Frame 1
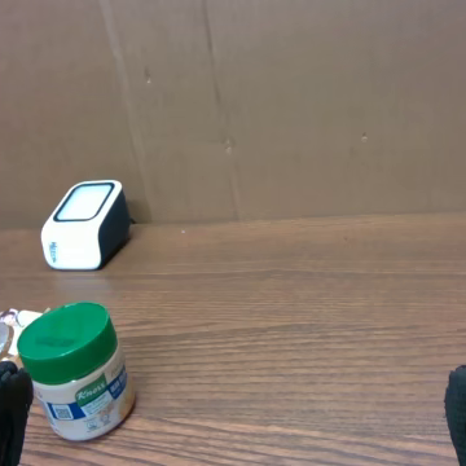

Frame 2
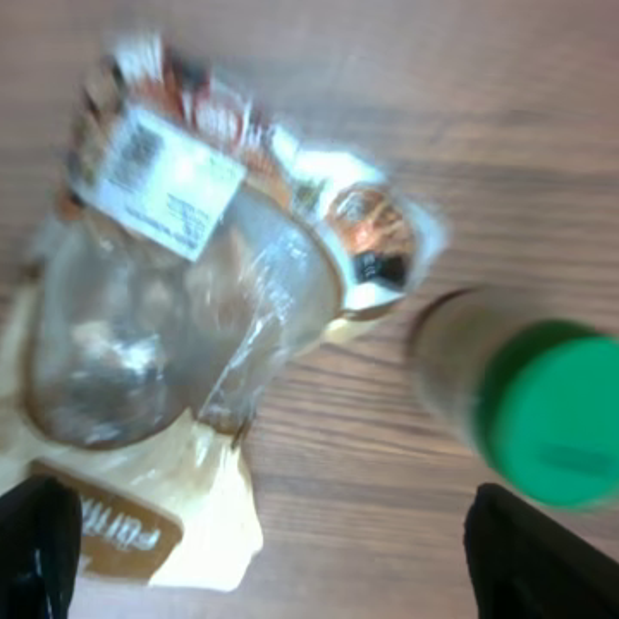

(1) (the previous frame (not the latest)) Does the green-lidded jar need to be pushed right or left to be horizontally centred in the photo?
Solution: Right
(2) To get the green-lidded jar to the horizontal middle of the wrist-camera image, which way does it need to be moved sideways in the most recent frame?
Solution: Left
